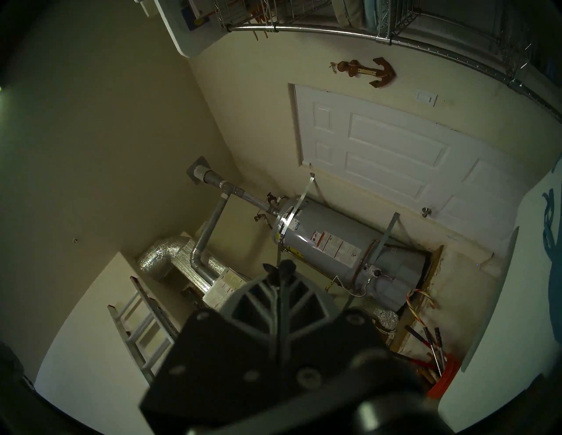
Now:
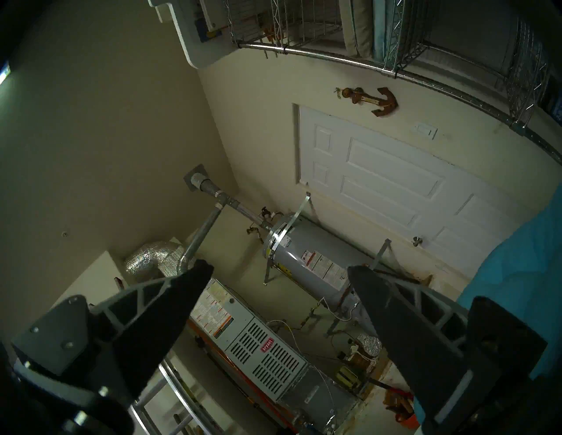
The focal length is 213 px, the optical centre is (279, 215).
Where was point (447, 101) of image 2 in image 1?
[444, 67]
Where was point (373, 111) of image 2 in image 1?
[371, 83]
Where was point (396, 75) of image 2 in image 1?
[391, 41]
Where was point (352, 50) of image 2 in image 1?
[344, 21]
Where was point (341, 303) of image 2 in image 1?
[354, 280]
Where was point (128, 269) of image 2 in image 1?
[143, 267]
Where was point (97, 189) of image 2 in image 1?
[103, 192]
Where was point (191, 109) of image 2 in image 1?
[186, 102]
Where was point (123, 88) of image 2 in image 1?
[116, 89]
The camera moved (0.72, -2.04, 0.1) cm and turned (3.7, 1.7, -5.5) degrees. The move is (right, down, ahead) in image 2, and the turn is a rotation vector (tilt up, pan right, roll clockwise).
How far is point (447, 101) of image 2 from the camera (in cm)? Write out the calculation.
In image 1: (444, 67)
Lens distortion: too large to triangulate
Depth ≈ 82.7 cm
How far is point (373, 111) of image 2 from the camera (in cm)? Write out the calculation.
In image 1: (371, 83)
Lens distortion: too large to triangulate
Depth ≈ 109.9 cm
